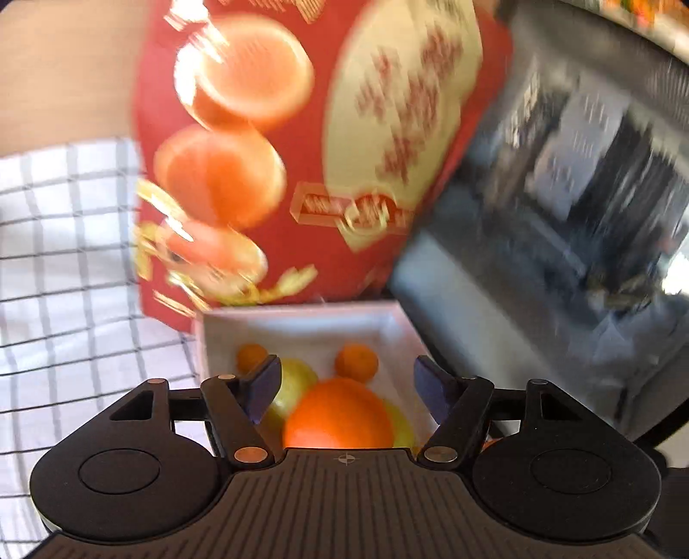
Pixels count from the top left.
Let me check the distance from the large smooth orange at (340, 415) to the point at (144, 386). 12 cm.
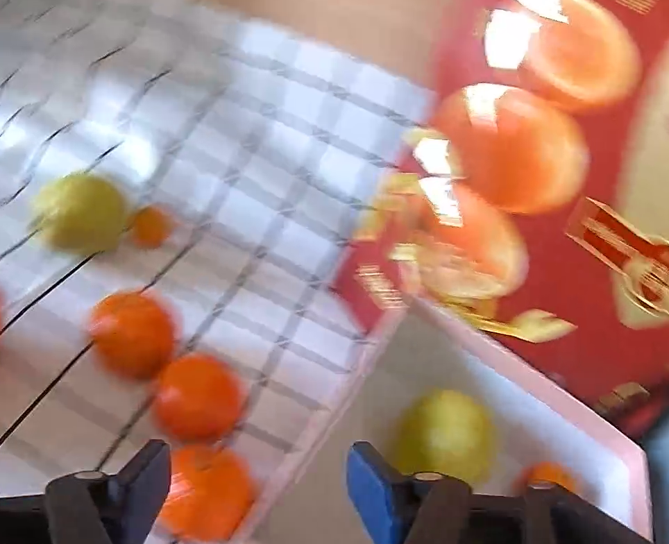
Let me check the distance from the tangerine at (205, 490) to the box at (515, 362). 20 cm.
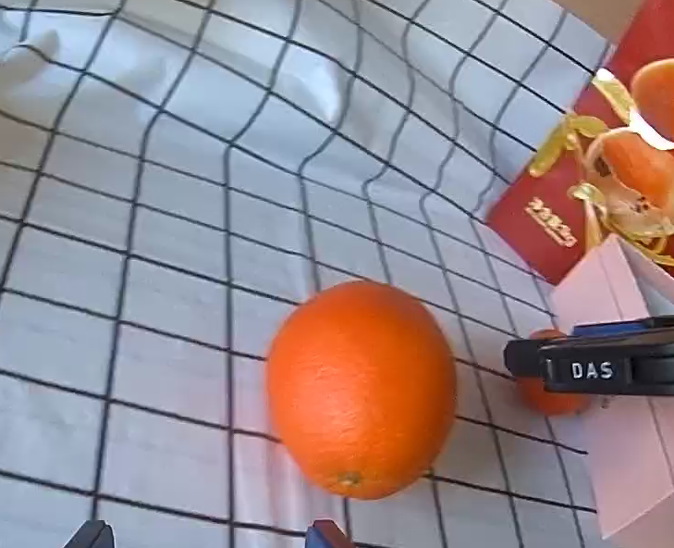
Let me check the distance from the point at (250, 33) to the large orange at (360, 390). 24 cm.
